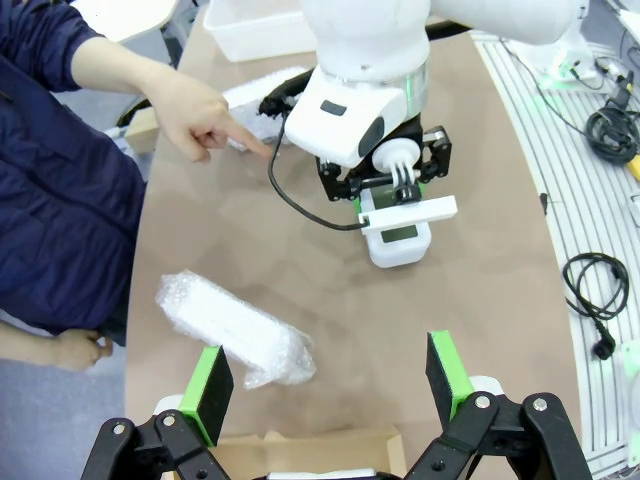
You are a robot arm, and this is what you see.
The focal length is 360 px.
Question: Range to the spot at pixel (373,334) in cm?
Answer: Looks like 41.8 cm.

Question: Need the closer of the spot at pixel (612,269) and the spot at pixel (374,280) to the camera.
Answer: I'd say the spot at pixel (374,280).

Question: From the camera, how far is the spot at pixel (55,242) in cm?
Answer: 44.4 cm, roughly.

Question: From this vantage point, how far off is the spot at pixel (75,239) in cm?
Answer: Depth: 47.8 cm.

